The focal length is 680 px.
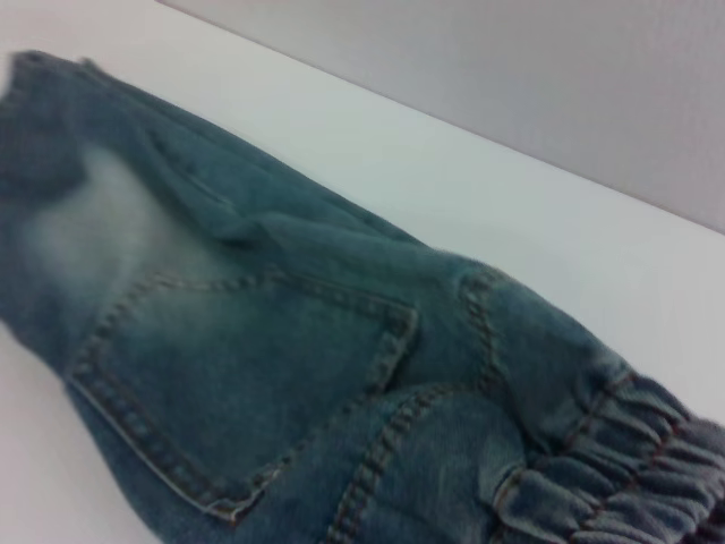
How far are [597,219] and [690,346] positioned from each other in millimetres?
85

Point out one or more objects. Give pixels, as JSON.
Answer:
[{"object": "ruffled waist", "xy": [612, 465]}, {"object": "shorts", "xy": [262, 341]}, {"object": "stitched pocket", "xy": [239, 387]}]

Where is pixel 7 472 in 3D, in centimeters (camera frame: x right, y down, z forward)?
(-16.5, 9.0, 31.5)

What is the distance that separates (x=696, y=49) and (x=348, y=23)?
0.21 meters

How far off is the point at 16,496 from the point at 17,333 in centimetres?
8.6

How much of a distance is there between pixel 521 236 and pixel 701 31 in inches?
4.97

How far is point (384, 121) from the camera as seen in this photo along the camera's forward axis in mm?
436

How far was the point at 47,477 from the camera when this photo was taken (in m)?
0.31

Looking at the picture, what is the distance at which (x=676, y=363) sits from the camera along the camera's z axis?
0.31 metres

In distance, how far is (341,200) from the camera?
386mm

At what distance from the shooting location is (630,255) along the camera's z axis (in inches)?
13.82

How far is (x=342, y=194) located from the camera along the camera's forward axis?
0.40 m

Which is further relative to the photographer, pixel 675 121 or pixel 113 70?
pixel 113 70

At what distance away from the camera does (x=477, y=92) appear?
39.5cm

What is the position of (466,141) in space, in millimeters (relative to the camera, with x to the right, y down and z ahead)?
(58, -80, 417)

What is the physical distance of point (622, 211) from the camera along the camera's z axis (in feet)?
1.21

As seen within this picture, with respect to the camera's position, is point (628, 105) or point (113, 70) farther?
point (113, 70)
